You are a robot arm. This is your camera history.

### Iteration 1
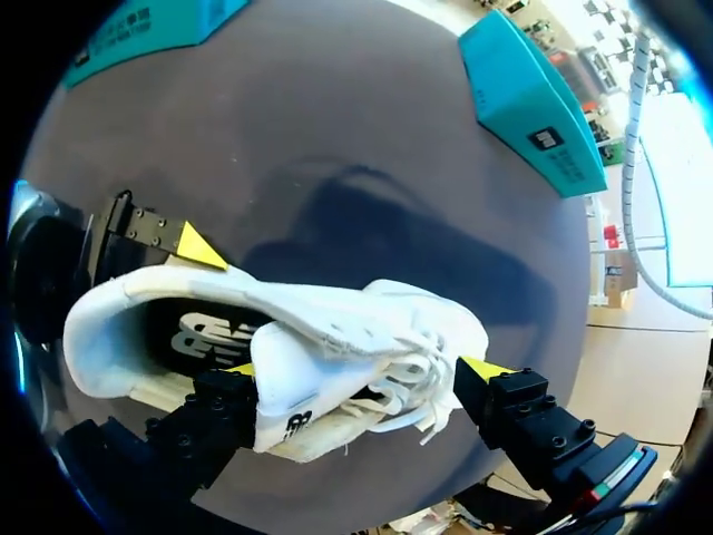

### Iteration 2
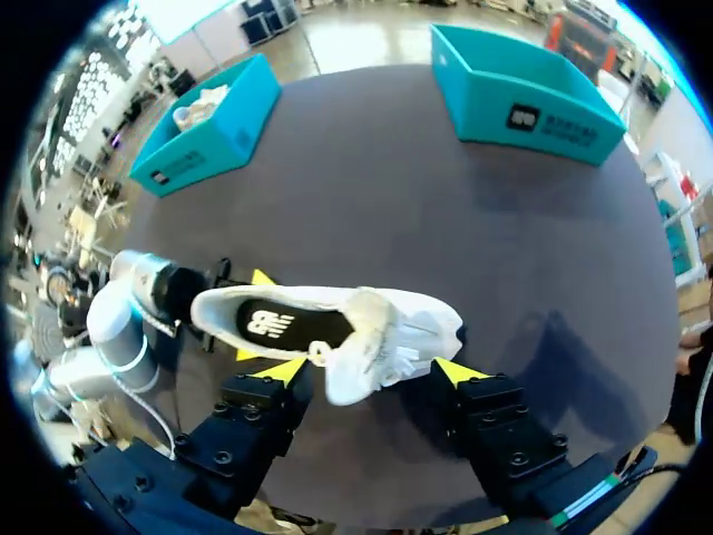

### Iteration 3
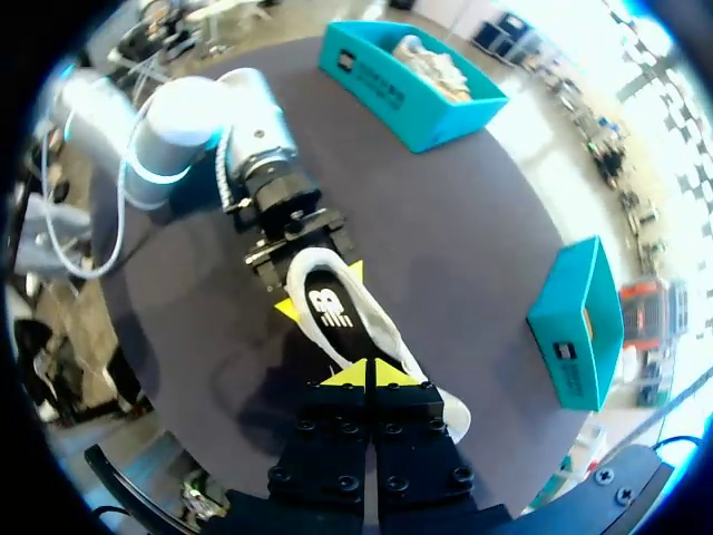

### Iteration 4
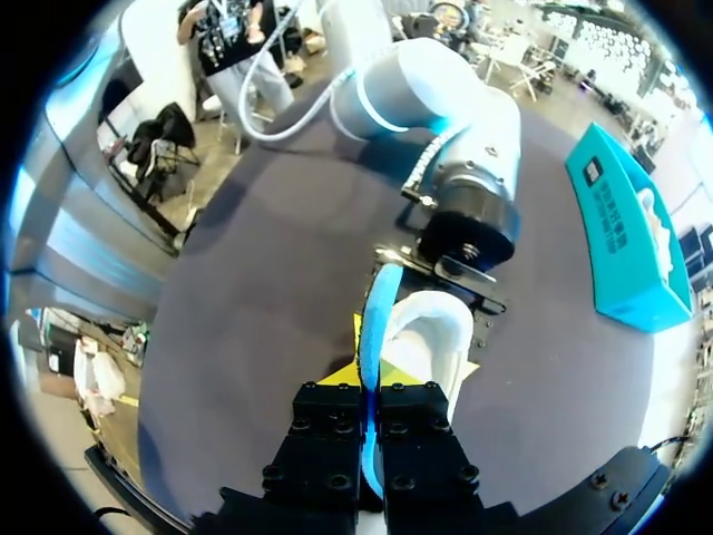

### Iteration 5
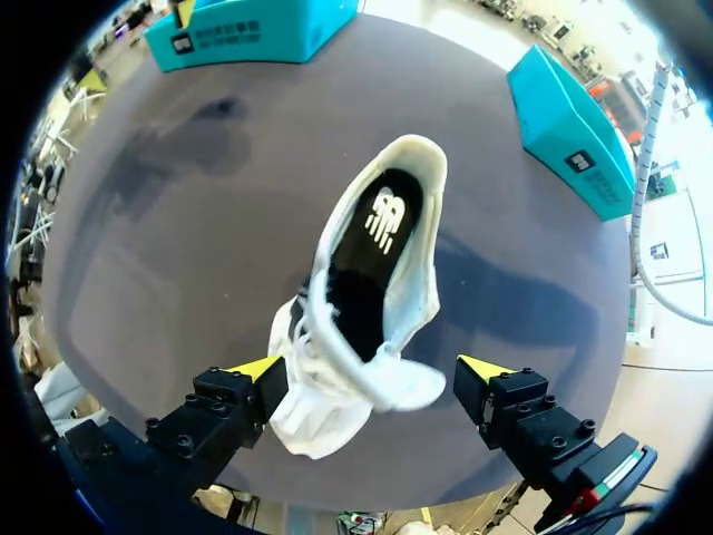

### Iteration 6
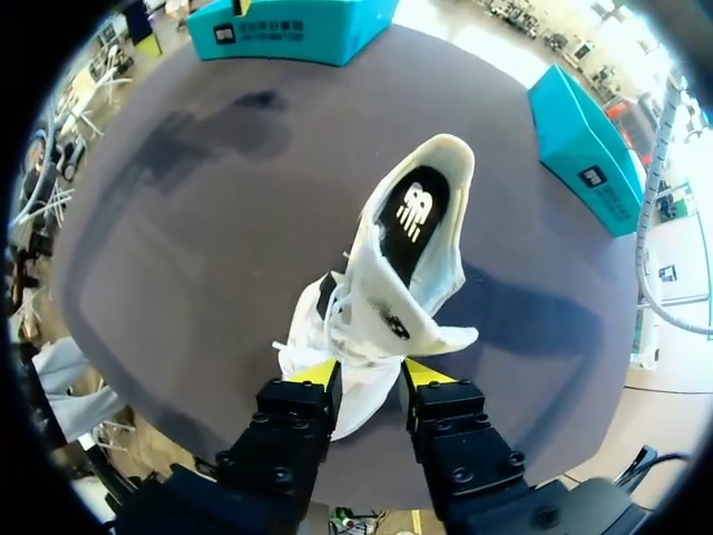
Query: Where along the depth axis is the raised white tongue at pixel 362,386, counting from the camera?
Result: ~0.158m
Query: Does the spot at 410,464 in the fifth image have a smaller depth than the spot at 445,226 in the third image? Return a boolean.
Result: true
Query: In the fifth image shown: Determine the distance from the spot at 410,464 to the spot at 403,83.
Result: ~0.557m
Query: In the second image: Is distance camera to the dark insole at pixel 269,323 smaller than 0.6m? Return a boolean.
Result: true
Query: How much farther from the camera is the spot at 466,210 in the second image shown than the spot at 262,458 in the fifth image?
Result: 0.110m
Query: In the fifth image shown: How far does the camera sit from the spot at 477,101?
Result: ~0.311m
